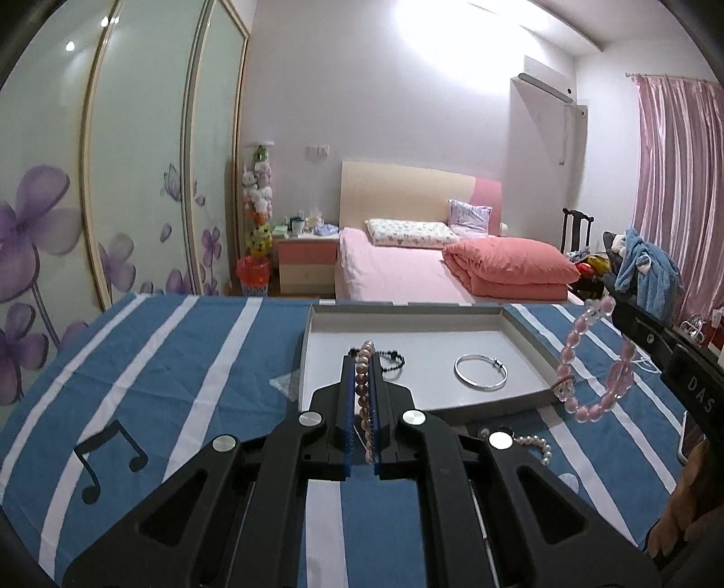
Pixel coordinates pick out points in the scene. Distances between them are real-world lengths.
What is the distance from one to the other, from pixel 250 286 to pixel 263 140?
1.18m

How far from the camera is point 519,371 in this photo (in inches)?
12.87

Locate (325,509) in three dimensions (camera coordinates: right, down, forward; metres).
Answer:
(-0.027, 0.165, 0.165)

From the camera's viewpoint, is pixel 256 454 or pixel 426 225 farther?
pixel 426 225

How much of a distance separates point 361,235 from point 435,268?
2.381 feet

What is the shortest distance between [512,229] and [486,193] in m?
0.53

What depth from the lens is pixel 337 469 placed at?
0.06m

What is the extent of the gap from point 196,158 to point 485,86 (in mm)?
2465

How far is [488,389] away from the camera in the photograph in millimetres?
297

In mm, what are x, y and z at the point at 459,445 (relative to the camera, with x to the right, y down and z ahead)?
(27, 42, 65)

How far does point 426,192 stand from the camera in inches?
85.67

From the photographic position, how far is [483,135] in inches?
81.45

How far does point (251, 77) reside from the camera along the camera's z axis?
1.65 m

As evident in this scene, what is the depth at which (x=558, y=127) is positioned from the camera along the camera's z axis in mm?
2044

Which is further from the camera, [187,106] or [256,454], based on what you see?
[187,106]

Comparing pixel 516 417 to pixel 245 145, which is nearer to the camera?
pixel 516 417

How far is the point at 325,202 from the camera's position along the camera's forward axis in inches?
86.23

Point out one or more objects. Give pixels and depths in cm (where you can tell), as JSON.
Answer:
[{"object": "dark beaded chain", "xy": [392, 359]}, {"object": "silver bangle", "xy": [480, 371]}, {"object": "small pink pearl bracelet", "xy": [362, 385]}, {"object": "blue-and-white striped cloth", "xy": [180, 362], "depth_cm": 29.7}, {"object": "white pearl strand", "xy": [538, 445]}, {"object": "shallow grey tray", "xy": [529, 334], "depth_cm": 36.1}]
